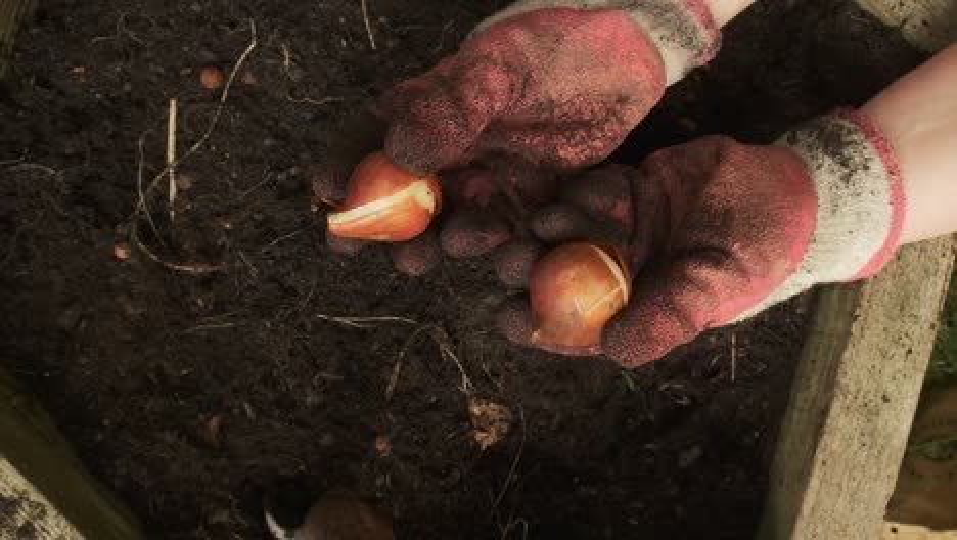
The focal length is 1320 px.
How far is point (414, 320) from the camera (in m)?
0.696
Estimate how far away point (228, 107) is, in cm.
68.8
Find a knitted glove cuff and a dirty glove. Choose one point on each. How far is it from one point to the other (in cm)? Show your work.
Knitted glove cuff: pixel (845, 201), depth ≈ 63.3 cm
Dirty glove: pixel (728, 230), depth ≈ 60.6 cm
Offset in the image plane ≈ 6.3 cm
Depth offset = 63.3 - 60.6 = 2.7 cm
Straight-line distance = √(offset in the image plane² + depth offset²) = √(6.3² + 2.7²) = 6.9 cm
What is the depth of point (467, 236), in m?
0.606
